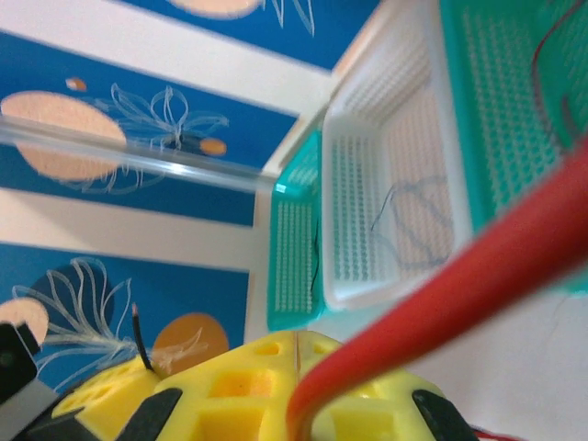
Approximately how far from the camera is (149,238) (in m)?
0.800

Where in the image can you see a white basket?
(432, 138)

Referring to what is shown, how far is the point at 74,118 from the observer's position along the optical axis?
733 mm

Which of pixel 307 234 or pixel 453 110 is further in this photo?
pixel 307 234

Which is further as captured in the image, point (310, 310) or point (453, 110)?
point (310, 310)

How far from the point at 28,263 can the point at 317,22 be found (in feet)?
2.262

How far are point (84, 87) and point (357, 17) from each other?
1.608 ft

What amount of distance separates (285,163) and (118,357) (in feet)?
1.808

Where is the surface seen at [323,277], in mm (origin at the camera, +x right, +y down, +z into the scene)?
(47, 83, 534)

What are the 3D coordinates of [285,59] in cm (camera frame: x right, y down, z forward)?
(-1.1, -25.3, 56.5)

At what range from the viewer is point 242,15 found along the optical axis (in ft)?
1.611

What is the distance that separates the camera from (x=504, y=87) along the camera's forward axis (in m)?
0.354

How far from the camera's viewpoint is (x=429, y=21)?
0.399 meters

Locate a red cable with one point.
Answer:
(478, 277)

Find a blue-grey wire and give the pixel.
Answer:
[427,204]

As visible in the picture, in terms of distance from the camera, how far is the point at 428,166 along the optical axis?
0.509 meters

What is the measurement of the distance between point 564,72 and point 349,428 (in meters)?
0.426

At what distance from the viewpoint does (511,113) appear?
13.52 inches

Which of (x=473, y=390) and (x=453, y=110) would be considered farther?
(x=473, y=390)

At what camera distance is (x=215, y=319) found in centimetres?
79.8
